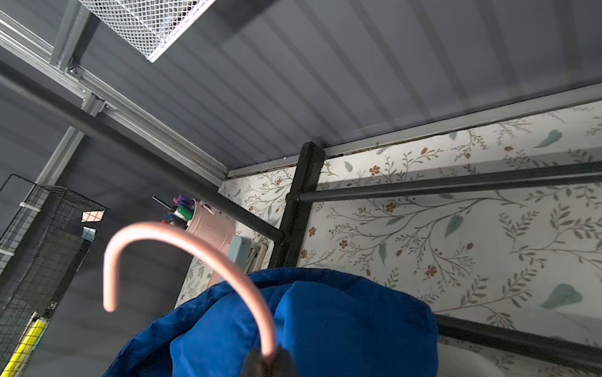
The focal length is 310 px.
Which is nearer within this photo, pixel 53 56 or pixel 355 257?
pixel 355 257

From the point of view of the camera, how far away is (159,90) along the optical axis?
25.62 inches

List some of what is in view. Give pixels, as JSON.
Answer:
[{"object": "pink hanger", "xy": [154, 228]}]

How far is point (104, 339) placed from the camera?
2.188 feet

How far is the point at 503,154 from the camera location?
406mm

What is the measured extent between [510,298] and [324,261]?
0.247 m

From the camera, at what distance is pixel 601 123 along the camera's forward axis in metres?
0.354

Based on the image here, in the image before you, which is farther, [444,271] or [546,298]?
[444,271]

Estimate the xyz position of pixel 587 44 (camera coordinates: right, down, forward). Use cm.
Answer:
(30.6, -14.4, 36.2)

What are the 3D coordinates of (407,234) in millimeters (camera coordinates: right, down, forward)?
(144, 59, 435)

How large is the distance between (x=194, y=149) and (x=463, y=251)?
0.693 metres

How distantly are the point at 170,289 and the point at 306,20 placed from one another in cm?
69.4

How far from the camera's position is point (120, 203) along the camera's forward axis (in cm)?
71.9

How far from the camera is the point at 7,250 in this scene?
0.540 meters

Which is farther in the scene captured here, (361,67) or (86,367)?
(86,367)

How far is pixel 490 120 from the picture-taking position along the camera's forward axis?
447mm

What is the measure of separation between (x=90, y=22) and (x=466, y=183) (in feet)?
2.142

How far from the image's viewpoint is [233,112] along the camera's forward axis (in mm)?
649
